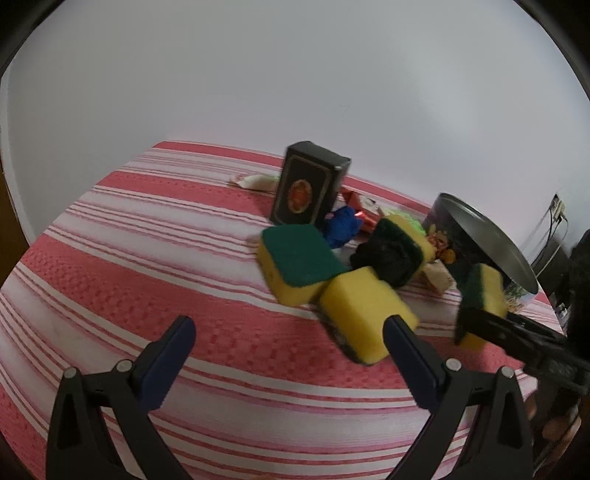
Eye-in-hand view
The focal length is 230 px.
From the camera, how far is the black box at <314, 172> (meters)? 0.195 m
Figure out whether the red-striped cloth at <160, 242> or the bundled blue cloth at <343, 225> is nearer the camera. the red-striped cloth
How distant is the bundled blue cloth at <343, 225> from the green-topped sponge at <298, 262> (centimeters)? 8.1 cm
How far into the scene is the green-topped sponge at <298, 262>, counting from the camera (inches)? 6.8 in
